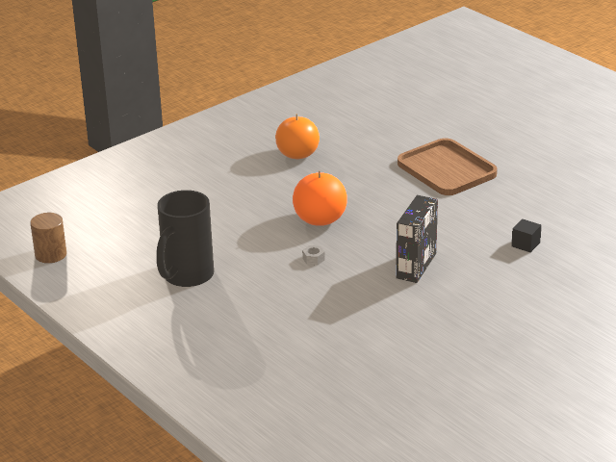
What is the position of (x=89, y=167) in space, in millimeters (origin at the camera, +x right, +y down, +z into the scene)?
(-318, -92, 2209)

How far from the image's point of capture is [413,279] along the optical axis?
194.3 cm

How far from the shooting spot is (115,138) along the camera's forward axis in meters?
3.403

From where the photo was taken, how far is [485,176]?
7.041 ft

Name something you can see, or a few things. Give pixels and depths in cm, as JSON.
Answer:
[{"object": "box", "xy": [416, 239], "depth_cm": 190.8}, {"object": "mug", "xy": [185, 239], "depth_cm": 190.9}]

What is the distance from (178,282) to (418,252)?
31.0 centimetres

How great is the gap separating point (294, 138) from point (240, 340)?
1.405 feet

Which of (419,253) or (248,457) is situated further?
(419,253)

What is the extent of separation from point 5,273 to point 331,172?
1.623ft

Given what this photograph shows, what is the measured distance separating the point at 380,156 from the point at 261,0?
2.025 meters

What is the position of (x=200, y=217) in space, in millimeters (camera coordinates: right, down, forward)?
(-135, -18, 1902)

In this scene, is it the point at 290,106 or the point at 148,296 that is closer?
the point at 148,296

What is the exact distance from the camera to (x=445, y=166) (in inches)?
85.98

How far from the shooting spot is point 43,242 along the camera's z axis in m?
1.983

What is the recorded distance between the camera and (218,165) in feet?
7.245

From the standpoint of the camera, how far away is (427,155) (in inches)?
87.12

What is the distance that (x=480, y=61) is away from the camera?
247.3 centimetres

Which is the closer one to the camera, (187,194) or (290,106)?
(187,194)
